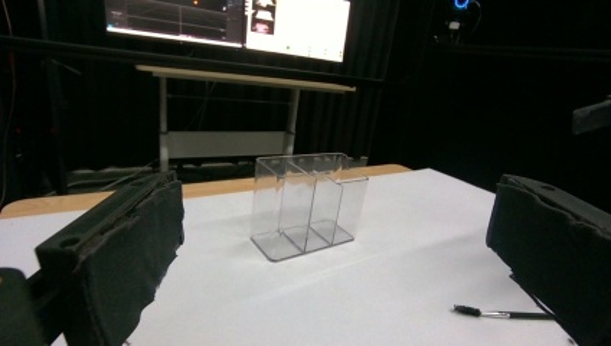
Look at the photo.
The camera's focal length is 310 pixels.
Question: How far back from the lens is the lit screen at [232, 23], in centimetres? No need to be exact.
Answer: 157

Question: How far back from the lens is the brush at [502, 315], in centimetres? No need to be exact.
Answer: 31

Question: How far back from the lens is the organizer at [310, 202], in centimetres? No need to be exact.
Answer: 34

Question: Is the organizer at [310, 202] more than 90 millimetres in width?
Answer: Yes.

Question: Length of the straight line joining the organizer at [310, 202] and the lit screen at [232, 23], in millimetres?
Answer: 1503

